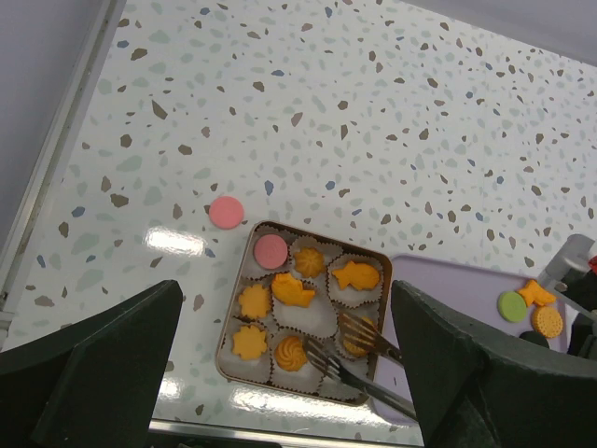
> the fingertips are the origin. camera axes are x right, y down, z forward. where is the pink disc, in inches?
-1.3, 0.2, 12.3
